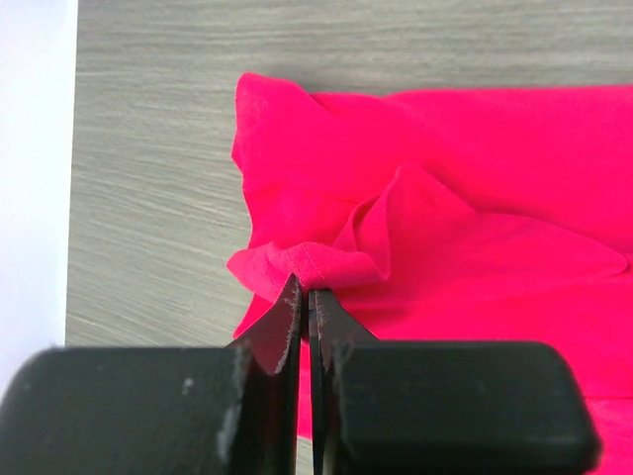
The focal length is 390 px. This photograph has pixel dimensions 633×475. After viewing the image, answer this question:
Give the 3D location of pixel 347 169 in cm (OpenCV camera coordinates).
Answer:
(1.7, -4.0, 22.4)

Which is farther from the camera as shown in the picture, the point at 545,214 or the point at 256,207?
the point at 256,207

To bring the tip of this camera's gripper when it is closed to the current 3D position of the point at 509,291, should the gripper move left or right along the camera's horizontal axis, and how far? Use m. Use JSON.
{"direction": "right", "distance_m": 0.100}

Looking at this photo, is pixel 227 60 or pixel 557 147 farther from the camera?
pixel 227 60

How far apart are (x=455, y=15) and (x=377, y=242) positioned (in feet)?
0.441

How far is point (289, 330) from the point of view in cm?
9.4

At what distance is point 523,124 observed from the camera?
19.0cm

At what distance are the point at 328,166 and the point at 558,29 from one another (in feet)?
0.443

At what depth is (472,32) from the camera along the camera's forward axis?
209 millimetres

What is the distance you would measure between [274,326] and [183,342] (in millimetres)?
250

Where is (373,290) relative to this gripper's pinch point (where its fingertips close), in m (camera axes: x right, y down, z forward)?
(0.032, 0.008, 0.049)

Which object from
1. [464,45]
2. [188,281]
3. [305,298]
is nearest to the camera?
[305,298]

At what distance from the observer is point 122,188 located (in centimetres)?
33.0

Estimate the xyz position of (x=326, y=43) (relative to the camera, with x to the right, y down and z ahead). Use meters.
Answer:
(0.006, -0.124, 0.243)

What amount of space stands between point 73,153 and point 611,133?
401 millimetres

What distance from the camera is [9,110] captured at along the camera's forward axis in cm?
35.6

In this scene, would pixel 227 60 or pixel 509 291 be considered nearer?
pixel 509 291

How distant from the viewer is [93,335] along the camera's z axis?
1.191ft

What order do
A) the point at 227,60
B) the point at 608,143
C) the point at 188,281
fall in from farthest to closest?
1. the point at 188,281
2. the point at 227,60
3. the point at 608,143

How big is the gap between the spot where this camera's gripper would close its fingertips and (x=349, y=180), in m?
0.094

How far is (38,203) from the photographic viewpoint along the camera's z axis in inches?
14.89

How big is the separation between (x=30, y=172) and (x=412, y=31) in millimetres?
376

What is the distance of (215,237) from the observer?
29.3 centimetres

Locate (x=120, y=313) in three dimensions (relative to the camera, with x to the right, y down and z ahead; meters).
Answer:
(-0.176, 0.066, 0.345)

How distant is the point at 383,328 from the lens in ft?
0.676

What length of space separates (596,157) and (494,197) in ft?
0.157

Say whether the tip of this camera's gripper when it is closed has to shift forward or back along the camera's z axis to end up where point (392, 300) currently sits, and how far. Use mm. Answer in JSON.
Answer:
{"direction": "forward", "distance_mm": 53}
